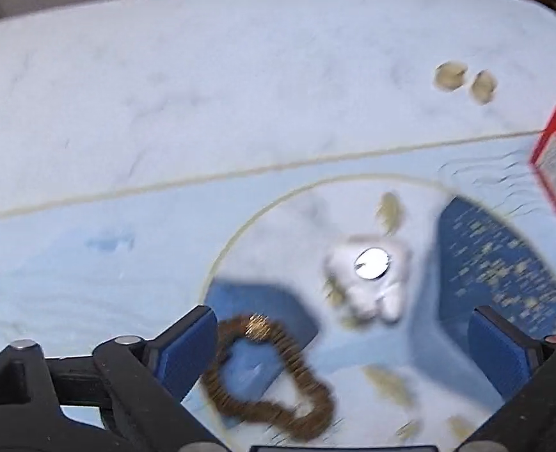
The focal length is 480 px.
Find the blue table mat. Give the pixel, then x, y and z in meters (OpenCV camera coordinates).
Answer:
(29, 285), at (-0.166, 0.041, 0.287)

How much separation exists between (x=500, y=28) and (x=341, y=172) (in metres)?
0.345

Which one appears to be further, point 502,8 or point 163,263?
point 502,8

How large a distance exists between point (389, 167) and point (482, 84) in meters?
0.149

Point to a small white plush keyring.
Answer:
(368, 278)

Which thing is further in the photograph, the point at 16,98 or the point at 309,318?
the point at 16,98

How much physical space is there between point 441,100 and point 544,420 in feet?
1.303

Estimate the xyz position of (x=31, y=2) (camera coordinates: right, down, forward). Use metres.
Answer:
(-0.668, -0.562, 1.037)

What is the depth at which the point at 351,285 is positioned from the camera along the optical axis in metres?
0.277

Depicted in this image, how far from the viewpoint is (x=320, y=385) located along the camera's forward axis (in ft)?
0.828

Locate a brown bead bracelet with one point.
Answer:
(272,381)

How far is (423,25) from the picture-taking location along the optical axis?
497 millimetres

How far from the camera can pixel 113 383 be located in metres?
0.081

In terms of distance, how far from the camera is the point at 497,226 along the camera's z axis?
0.329m

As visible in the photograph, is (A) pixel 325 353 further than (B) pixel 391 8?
No

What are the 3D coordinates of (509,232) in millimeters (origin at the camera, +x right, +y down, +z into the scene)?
(170, 6, 326)

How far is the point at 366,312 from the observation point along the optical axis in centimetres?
27.3

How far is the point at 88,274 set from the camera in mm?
295

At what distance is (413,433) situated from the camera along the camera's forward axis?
24.1 cm

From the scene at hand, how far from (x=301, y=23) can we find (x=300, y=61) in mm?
72
